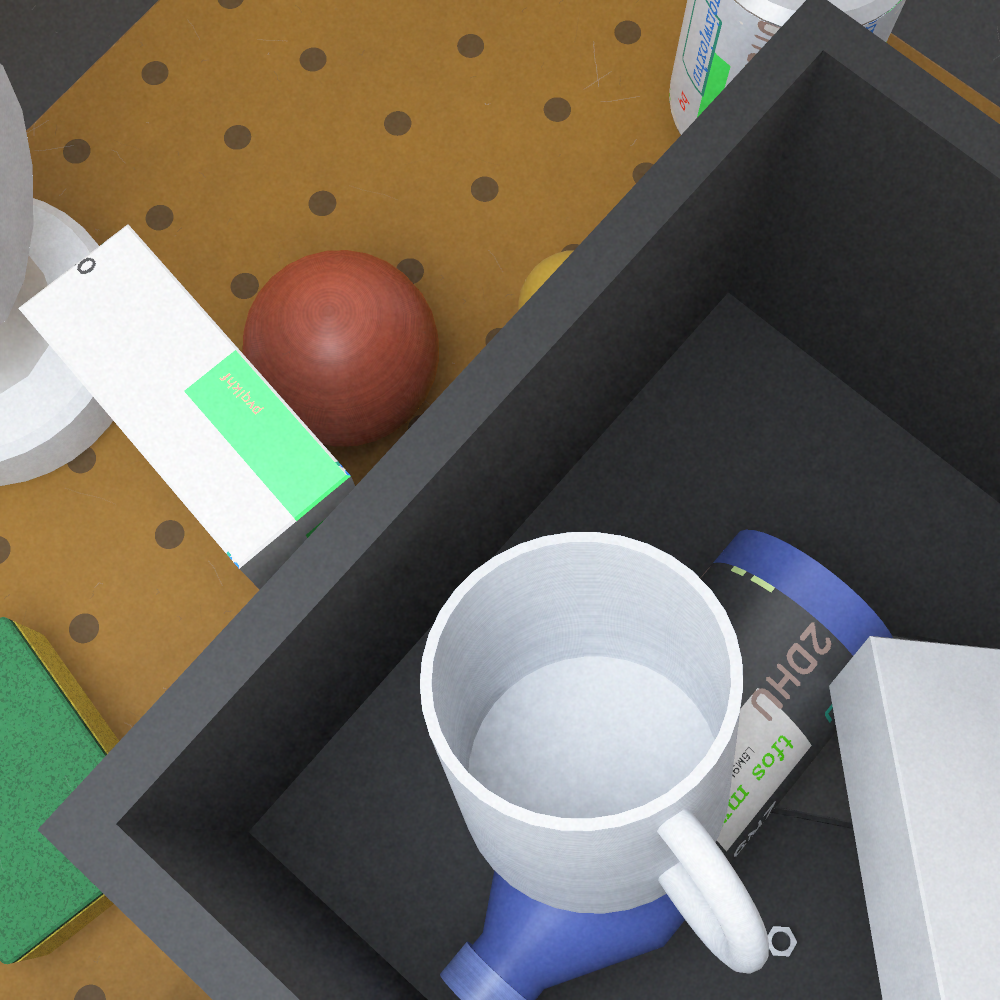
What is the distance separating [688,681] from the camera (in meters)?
0.406

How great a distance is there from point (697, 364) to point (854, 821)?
19.7cm

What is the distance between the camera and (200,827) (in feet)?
1.332

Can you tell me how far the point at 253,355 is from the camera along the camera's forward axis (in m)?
0.471

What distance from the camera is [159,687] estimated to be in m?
0.498

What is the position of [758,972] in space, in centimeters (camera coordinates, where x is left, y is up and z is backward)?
(-9.0, -16.4, -46.9)

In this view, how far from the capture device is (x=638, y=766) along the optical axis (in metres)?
0.406

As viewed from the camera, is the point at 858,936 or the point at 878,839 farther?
the point at 858,936

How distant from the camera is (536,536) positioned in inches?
20.01

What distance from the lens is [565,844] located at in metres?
0.333

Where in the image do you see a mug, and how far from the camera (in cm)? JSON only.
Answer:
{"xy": [595, 730], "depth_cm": 41.4}

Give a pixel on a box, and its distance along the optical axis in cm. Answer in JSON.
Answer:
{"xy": [191, 403], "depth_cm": 35.3}

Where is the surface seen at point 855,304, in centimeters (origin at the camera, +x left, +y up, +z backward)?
(-12.3, 6.8, -46.8)

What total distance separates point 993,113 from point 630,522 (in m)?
0.231

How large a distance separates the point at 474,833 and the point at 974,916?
135mm

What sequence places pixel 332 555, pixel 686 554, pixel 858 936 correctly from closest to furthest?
pixel 332 555, pixel 858 936, pixel 686 554

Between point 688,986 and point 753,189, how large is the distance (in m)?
0.270

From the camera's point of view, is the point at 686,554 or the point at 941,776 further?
the point at 686,554

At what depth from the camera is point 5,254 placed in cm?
41.5
